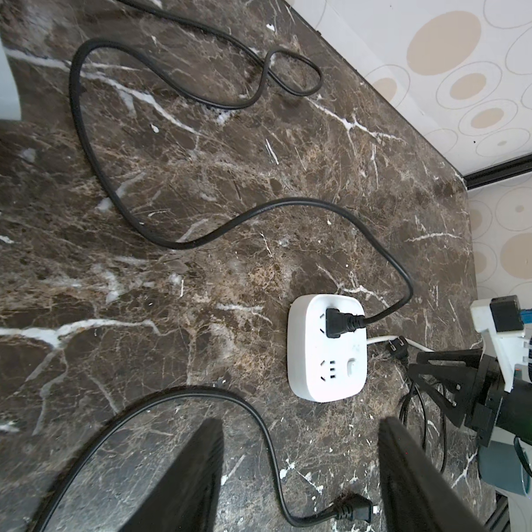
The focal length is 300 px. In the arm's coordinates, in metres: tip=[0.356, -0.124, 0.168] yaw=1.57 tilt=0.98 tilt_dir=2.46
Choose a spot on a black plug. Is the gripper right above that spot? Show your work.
Black plug: pixel (342, 322)
Spot straight below the gripper: (143, 384)
Offset right in the image: about 0.165 m
Offset up in the image: about 0.043 m
Image right, in the arm's axes = (cos(yaw), sin(yaw)) = (cos(1.57), sin(1.57)) = (0.001, 1.000)
Image up, in the arm's axes = (-sin(yaw), cos(yaw)) = (-1.000, 0.001)
Move = offset right * image right + offset up * image up = 0.165 * (0.001, 1.000) + 0.043 * (-1.000, 0.001) = (-0.043, 0.165) m
New position = tip + move = (0.356, -0.124) + (-0.043, 0.165) = (0.313, 0.041) m
Length of the move = sqrt((-0.043)^2 + 0.165^2) = 0.171 m
Lined up (within 0.02 m)? 0.171 >= 0.02, so no
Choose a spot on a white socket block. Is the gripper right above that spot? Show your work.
White socket block: pixel (327, 362)
Spot straight below the gripper: (143, 384)
Offset right in the image: about 0.156 m
Offset up in the image: about 0.007 m
Image right, in the arm's axes = (cos(yaw), sin(yaw)) = (cos(1.57), sin(1.57)) = (0.001, 1.000)
Image up, in the arm's axes = (-sin(yaw), cos(yaw)) = (-1.000, 0.001)
Move = offset right * image right + offset up * image up = 0.156 * (0.001, 1.000) + 0.007 * (-1.000, 0.001) = (-0.007, 0.156) m
New position = tip + move = (0.356, -0.124) + (-0.007, 0.156) = (0.349, 0.032) m
Length of the move = sqrt((-0.007)^2 + 0.156^2) = 0.156 m
Lined up (within 0.02 m)? 0.156 >= 0.02, so no
